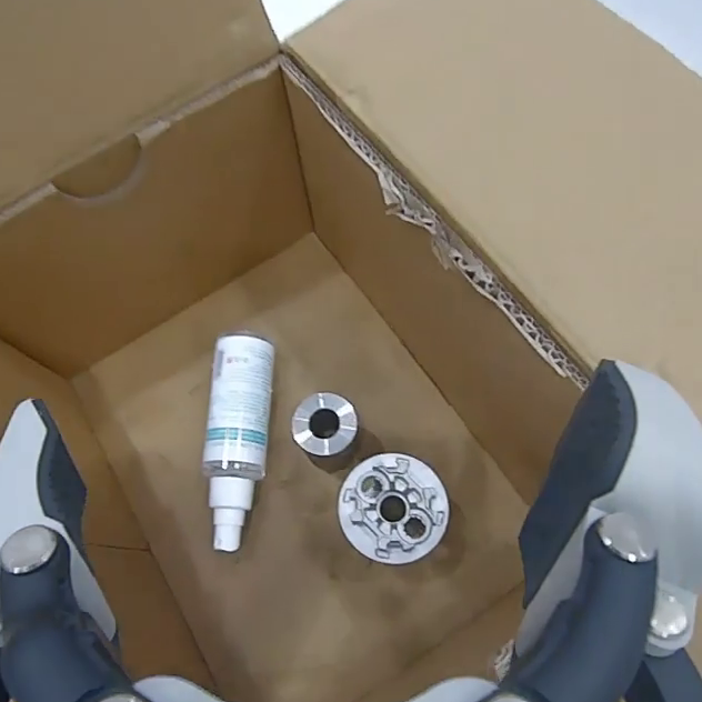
Before I go further, how long is the white spray bottle at (236, 410)? I need it in meters. A rough figure will do. Tell me briefly.
Answer:
Somewhere around 0.13 metres.
Give me the width of the white spray bottle at (236, 410), please. I need it in meters. A rough figure will do. Tell me briefly.
Answer:
Probably around 0.04 metres.
Please give distance of the short metal cylinder at (324, 424) from the white spray bottle at (236, 410). I need it in meters. A rough figure will do. Tell me briefly.
Answer:
~0.05 metres
For this image, determine the depth of the short metal cylinder at (324, 424). I need it in meters. A rough figure will do. Tell me briefly.
Answer:
I'd estimate 0.32 metres.
